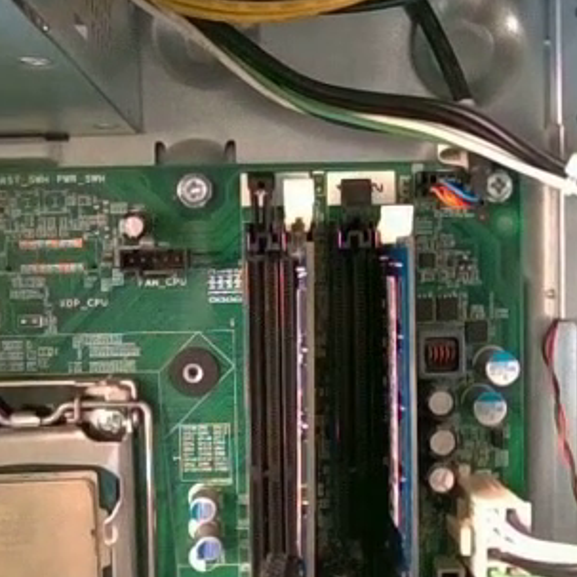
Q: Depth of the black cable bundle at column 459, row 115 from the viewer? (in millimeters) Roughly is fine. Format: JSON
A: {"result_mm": 176}
